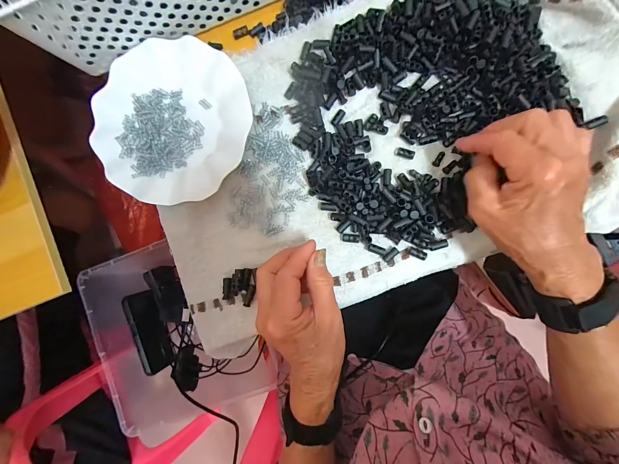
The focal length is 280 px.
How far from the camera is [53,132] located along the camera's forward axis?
604 mm

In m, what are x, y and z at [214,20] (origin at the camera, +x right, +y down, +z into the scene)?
(-0.111, -0.247, 0.329)

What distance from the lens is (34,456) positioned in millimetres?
372

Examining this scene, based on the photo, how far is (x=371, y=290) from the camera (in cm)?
31.3

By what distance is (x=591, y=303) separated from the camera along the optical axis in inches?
8.55

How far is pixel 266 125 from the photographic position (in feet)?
1.076

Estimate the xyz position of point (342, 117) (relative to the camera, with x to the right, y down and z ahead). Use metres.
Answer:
(0.037, -0.128, 0.315)

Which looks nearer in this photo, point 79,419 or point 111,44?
point 111,44

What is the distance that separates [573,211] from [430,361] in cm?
22.5

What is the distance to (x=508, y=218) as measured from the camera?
224 millimetres

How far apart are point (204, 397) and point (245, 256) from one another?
0.410 m

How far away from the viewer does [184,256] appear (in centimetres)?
33.0

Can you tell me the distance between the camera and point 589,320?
0.709 ft

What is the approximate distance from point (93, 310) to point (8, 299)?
11.5 centimetres

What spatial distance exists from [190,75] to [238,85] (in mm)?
65

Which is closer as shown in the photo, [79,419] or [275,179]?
[275,179]

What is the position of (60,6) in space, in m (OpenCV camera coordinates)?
(-0.227, -0.207, 0.257)

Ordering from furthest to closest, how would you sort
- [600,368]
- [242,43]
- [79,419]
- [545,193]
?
[79,419] > [242,43] > [600,368] > [545,193]

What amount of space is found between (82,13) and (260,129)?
19.4 centimetres

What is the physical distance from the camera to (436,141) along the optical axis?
1.016 ft

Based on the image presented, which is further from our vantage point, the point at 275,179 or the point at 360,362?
the point at 360,362

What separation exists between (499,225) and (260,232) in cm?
23.1

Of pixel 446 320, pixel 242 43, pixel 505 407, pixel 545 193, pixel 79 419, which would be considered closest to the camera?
pixel 545 193
